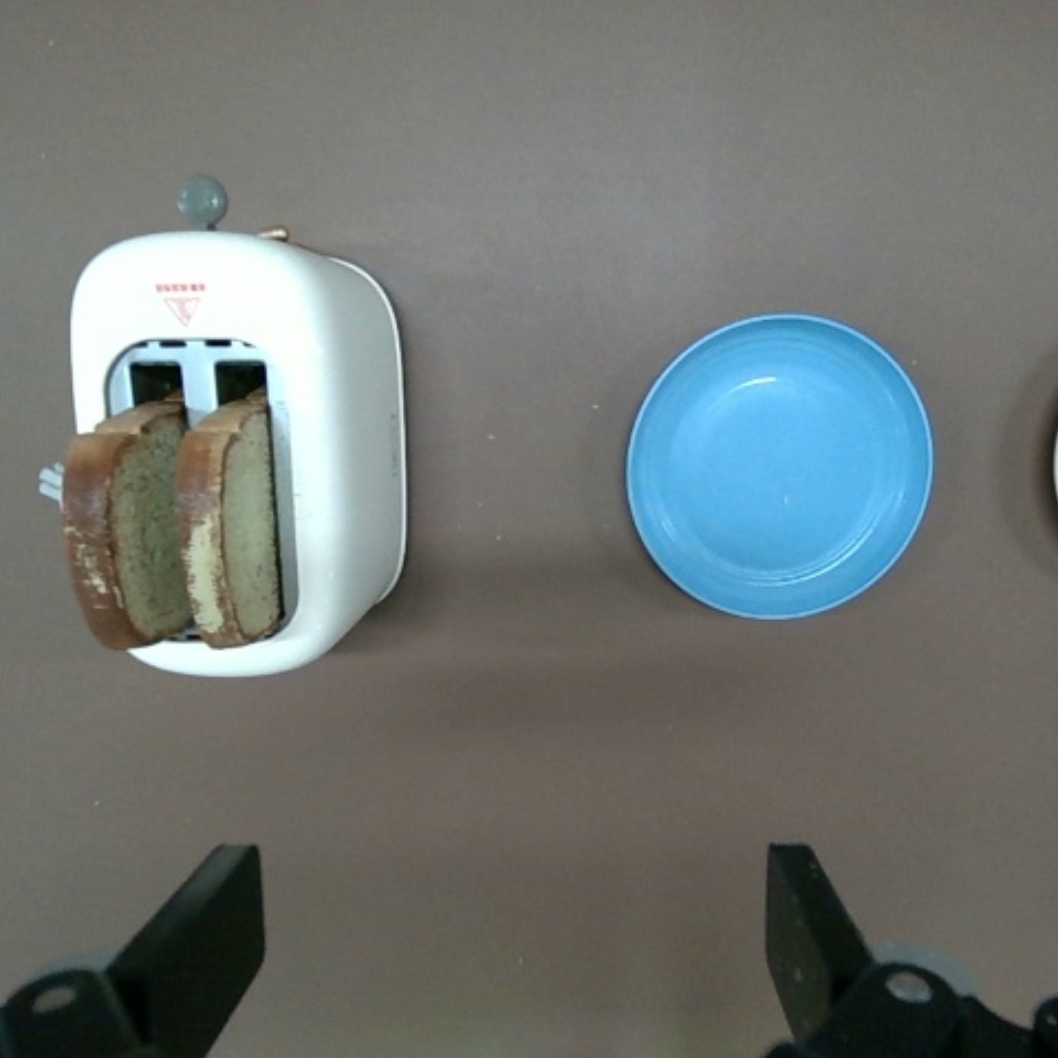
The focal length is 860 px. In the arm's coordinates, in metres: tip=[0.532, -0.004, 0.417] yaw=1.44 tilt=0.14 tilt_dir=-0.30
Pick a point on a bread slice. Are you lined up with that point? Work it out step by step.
Bread slice: pixel (120, 468)
Going straight down, the gripper lands at: (570, 489)
Gap right in the picture ≈ -0.183 m
Gap up in the picture ≈ 0.049 m
Picture right, in the arm's axes = (cos(yaw), sin(yaw)) = (cos(1.44), sin(1.44)) = (0.130, 0.991)
Picture up, in the arm's axes = (-sin(yaw), cos(yaw)) = (-0.991, 0.130)
Move = gap right × picture right + gap up × picture up = -0.183 × (0.130, 0.991) + 0.049 × (-0.991, 0.130) = (-0.072, -0.175) m
Target = tip + move = (0.532, -0.004) + (-0.072, -0.175) = (0.460, -0.179) m
Length of the move = √((-0.072)² + (-0.175)²) = 0.189 m
Lined up (within 0.02 m)? 0.189 ≥ 0.02, so no
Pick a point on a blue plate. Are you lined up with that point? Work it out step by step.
Blue plate: pixel (781, 435)
Going straight down, the gripper lands at: (570, 489)
Gap right in the picture ≈ 0.139 m
Gap up in the picture ≈ 0.034 m
Picture right, in the arm's axes = (cos(yaw), sin(yaw)) = (cos(1.44), sin(1.44)) = (0.130, 0.991)
Picture up, in the arm's axes = (-sin(yaw), cos(yaw)) = (-0.991, 0.130)
Move = gap right × picture right + gap up × picture up = 0.139 × (0.130, 0.991) + 0.034 × (-0.991, 0.130) = (-0.016, 0.142) m
Target = tip + move = (0.532, -0.004) + (-0.016, 0.142) = (0.516, 0.138) m
Length of the move = √((-0.016)² + 0.142²) = 0.143 m
Lined up (within 0.02 m)? 0.143 ≥ 0.02, so no
